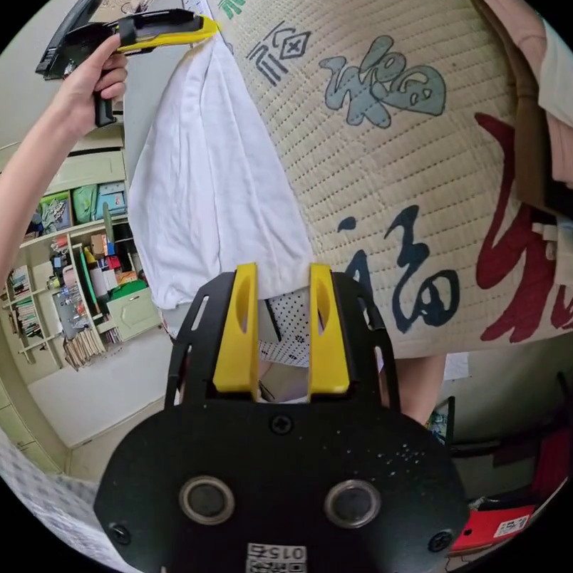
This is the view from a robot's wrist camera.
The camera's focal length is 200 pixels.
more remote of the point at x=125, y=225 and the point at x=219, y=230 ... The point at x=125, y=225.
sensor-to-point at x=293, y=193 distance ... 0.7 ft.
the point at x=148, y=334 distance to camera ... 8.4 ft.
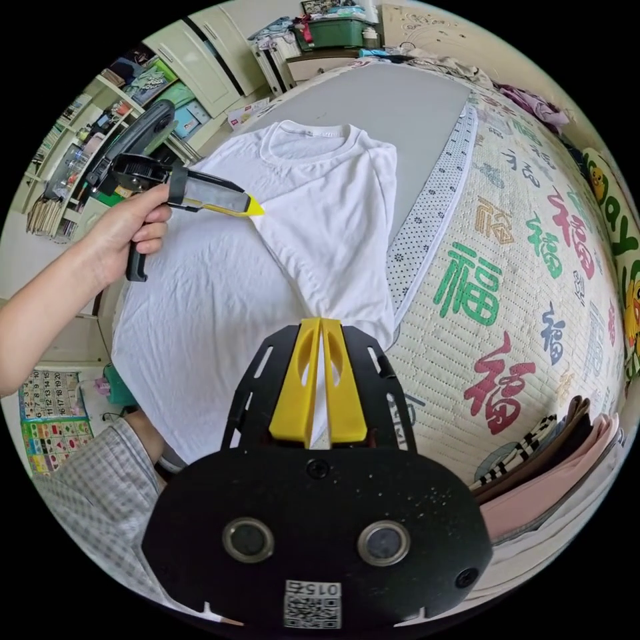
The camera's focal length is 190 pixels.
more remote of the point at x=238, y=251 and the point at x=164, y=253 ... The point at x=164, y=253.
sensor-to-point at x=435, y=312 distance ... 0.8 ft.
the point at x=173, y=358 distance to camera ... 1.0 ft.
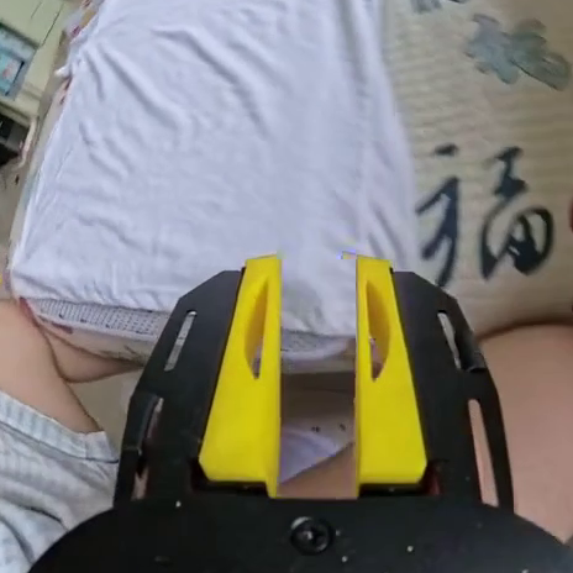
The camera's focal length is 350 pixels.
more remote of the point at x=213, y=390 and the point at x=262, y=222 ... The point at x=262, y=222.
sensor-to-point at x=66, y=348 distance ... 2.1 ft.
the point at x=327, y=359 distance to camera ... 1.0 ft.
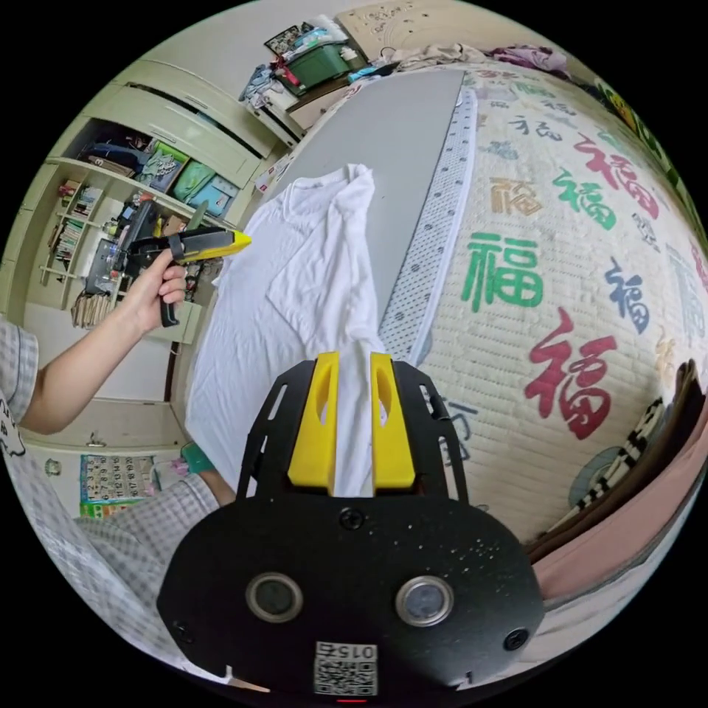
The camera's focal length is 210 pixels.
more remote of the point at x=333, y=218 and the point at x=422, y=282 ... The point at x=333, y=218.
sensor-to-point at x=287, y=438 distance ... 0.2 ft.
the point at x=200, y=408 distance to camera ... 1.7 ft.
